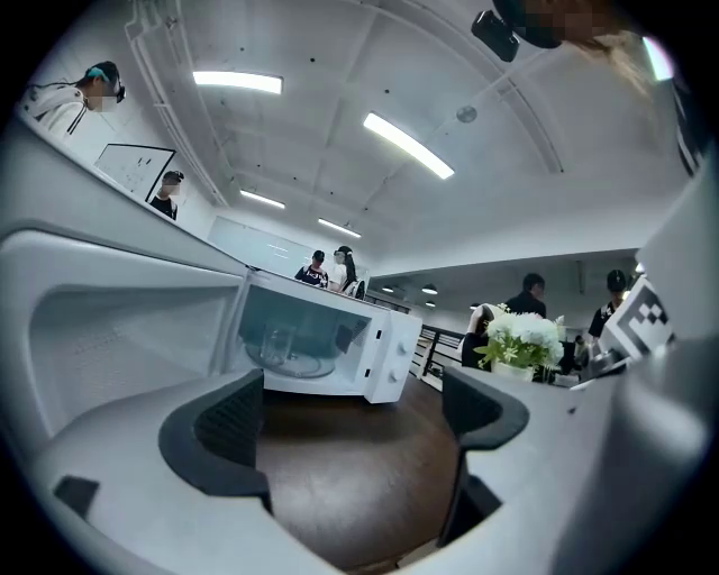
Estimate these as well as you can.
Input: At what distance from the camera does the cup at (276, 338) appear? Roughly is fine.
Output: around 14 inches
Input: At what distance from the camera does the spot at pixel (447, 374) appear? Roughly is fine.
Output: around 4 inches
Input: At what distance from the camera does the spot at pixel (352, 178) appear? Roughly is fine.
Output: around 143 inches
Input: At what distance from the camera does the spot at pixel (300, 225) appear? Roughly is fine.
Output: around 209 inches
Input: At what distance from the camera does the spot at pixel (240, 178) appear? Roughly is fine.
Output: around 158 inches
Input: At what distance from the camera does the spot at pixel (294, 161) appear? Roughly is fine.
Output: around 132 inches
